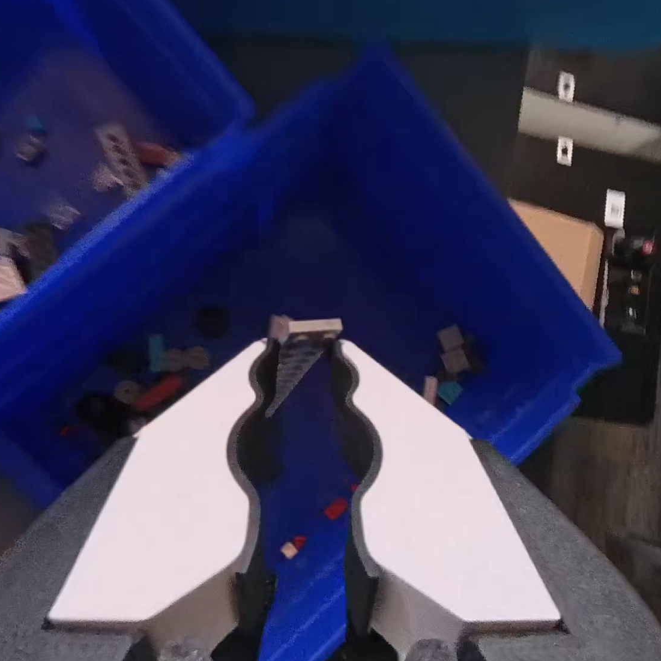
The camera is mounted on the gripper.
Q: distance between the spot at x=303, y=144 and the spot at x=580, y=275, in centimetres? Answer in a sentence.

The vector from the spot at x=303, y=144 to the spot at x=580, y=275 has a length of 82.5 cm.

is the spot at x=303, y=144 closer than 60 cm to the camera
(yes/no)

Yes

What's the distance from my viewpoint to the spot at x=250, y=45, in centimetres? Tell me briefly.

The spot at x=250, y=45 sits 35.6 cm from the camera.

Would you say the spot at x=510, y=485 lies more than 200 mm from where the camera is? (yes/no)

No

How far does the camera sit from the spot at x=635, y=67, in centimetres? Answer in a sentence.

Seen from the camera, the spot at x=635, y=67 lies at a depth of 107.1 cm.

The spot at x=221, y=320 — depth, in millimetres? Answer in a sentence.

In camera coordinates, the spot at x=221, y=320 has a depth of 323 mm.

